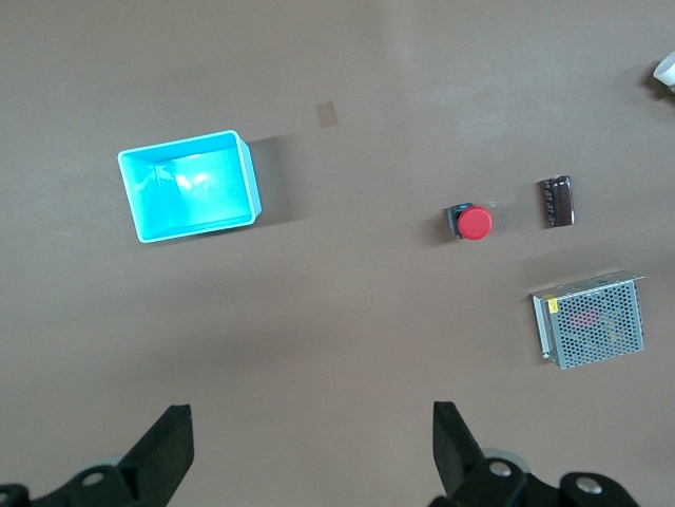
Length of the straight line joining the surface at <173, 80> and the surface at <270, 130>? (Unit: cm) No need to be exact. Reply in plain English.
=> Roughly 14 centimeters.
Length of the straight line joining the surface at <344, 420> and the surface at <131, 315>? (Unit: cm) No need to be exact. Reply in plain English.
=> Roughly 34 centimeters.
Length of the straight line joining the surface at <591, 57> and the surface at <411, 156>? (Unit: cm) No need to be exact. Reply in plain English.
=> Roughly 25 centimeters.
Does the surface at <131, 315> sit beyond the 140 centimeters mark from the camera? Yes or no?
=> no
How far off is the surface at <411, 156> from whoever took this picture? (Unit: cm) No need to be exact. Reply in plain English.
=> Looks like 53 centimeters.
Estimate the camera's range to the surface at <88, 333>. (Unit: cm) No need to be exact. Reply in plain English.
=> It's roughly 59 centimeters from the lens.
